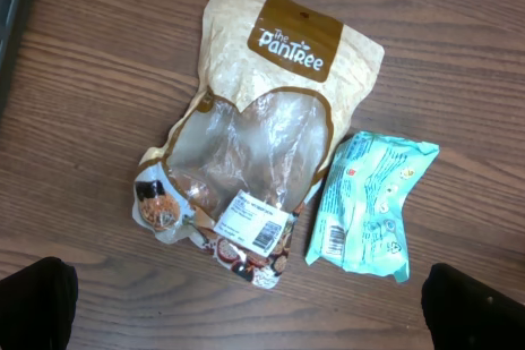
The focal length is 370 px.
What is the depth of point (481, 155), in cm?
33.0
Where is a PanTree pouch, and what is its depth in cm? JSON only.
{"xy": [226, 182], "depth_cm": 27.8}
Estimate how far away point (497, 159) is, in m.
0.33
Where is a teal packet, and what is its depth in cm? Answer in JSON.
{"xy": [383, 163], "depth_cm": 28.7}
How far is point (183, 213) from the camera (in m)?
0.28
